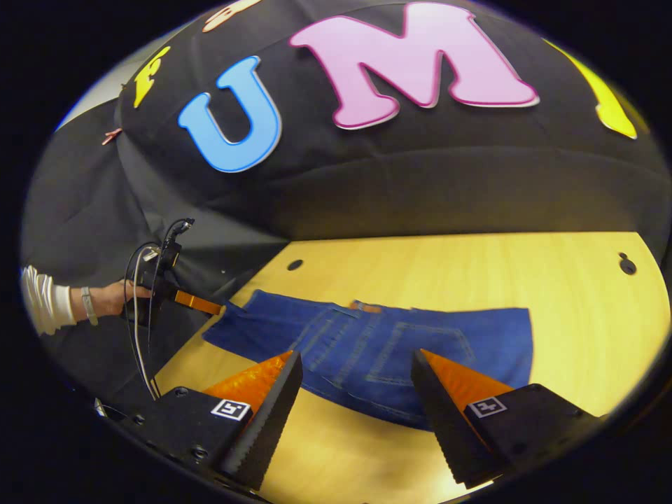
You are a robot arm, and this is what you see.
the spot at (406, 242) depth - 53.3 centimeters
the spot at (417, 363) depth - 12.2 centimeters
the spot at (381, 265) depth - 49.7 centimeters
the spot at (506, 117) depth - 22.4 centimeters
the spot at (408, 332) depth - 30.2 centimeters
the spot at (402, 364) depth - 25.8 centimeters
